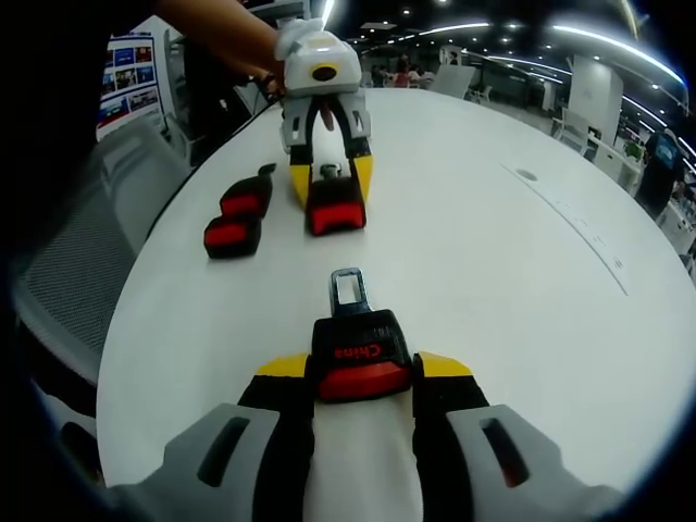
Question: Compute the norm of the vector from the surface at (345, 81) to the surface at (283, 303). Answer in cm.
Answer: Close to 20.5 cm.

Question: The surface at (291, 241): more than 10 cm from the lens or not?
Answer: yes

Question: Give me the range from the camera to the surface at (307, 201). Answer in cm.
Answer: About 21.8 cm.

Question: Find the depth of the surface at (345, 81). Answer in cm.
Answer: About 16.9 cm from the camera.

